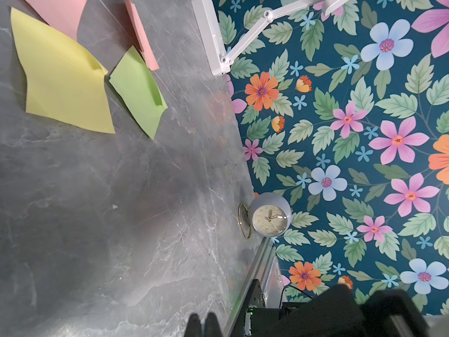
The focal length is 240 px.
Prompt: Does a leftward nudge carry the green page toward the centre or away from the centre of the image? Answer in JSON.
Response: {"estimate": "away from the centre"}

Prompt: Would the green page mostly fit inside a crop of the image's right half? Answer in JSON.
Response: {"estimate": "no"}

